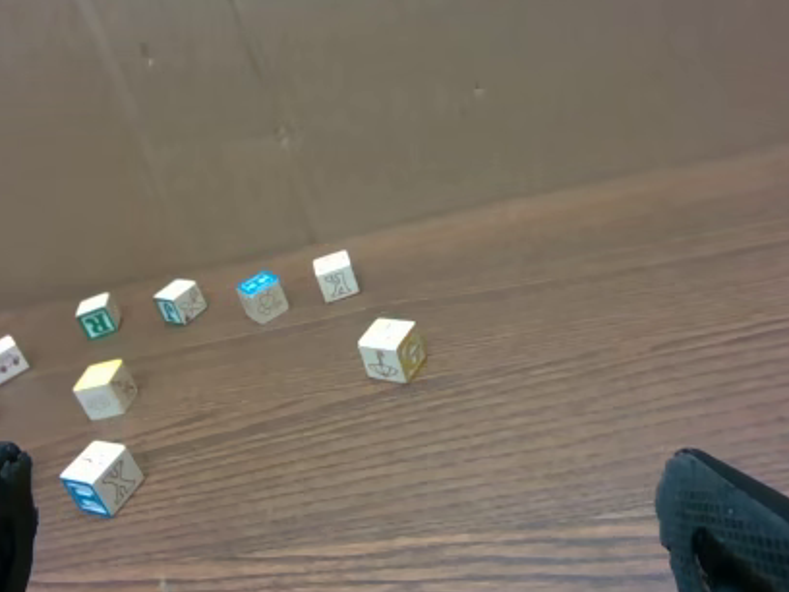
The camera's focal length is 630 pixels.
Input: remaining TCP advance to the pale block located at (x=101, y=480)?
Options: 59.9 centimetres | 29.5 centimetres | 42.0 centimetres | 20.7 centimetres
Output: 20.7 centimetres
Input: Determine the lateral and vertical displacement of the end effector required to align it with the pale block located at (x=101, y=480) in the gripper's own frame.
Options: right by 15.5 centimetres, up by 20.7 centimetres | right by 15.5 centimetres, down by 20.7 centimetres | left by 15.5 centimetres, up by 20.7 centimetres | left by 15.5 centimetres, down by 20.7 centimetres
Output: left by 15.5 centimetres, down by 20.7 centimetres
